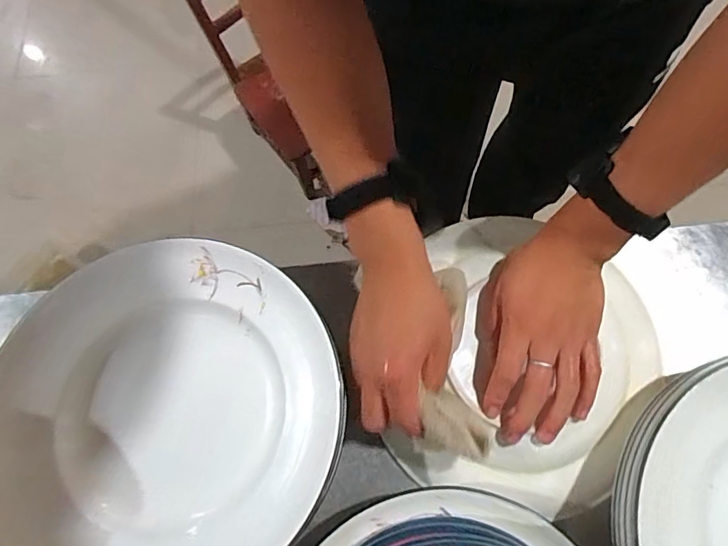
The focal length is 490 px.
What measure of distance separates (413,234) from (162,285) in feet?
0.83

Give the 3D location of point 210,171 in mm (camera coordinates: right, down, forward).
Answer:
(-455, -308, 1529)

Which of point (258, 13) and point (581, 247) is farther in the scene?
point (581, 247)

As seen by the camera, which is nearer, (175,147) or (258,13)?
(258,13)

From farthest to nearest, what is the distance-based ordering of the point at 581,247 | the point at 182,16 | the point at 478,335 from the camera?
the point at 182,16
the point at 478,335
the point at 581,247

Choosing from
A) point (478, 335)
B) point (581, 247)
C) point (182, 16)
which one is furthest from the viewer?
point (182, 16)

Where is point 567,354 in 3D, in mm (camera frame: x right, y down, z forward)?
(173, 69, 399)

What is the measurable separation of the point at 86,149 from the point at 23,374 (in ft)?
4.67

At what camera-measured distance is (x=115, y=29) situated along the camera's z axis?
1.73 m

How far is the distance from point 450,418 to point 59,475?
1.121 feet

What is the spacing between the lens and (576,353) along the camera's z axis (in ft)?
1.31

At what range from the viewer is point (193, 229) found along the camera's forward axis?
1.48 meters

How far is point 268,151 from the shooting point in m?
1.52

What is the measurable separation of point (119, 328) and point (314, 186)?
3.332ft

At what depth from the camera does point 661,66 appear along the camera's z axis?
57.2 cm

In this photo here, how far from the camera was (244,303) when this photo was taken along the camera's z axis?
0.47 metres

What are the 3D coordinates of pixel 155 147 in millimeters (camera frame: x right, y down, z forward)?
(-652, -399, 1618)

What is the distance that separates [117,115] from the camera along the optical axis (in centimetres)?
168.8

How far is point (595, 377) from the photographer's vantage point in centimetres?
40.0

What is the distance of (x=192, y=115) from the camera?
1525 mm

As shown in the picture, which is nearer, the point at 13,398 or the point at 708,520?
the point at 708,520

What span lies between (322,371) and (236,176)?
1200mm

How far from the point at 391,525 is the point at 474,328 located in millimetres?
182
